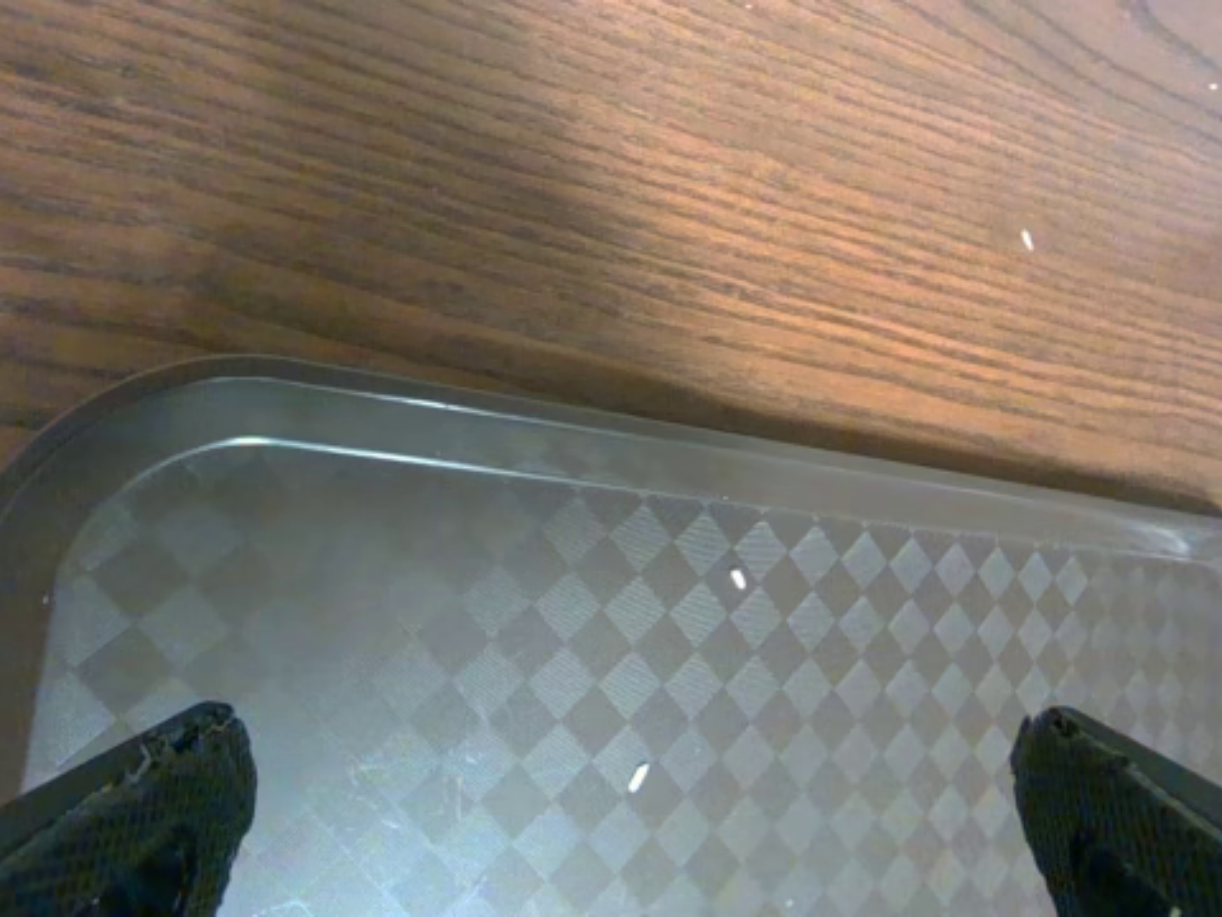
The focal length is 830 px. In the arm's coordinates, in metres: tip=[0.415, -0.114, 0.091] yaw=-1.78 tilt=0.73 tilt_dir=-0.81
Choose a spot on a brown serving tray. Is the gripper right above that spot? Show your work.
Brown serving tray: at (574, 587)
Where the gripper would land: (426, 662)
Gap right in the picture ≈ 0.034 m
Gap up in the picture ≈ 0.016 m
Picture right, in the arm's axes = (cos(yaw), sin(yaw)) = (cos(-1.78), sin(-1.78)) = (-0.208, -0.978)
Picture up, in the arm's axes = (-sin(yaw), cos(yaw)) = (0.978, -0.208)
Move = gap right · picture right + gap up · picture up = 0.034 · (-0.208, -0.978) + 0.016 · (0.978, -0.208) = (0.009, -0.037) m
Goal = tip + move = (0.415, -0.114) + (0.009, -0.037) = (0.424, -0.151) m
Distance to move = √(0.009² + (-0.037)²) = 0.038 m
Lined up (within 0.02 m)? 0.038 ≥ 0.02, so no
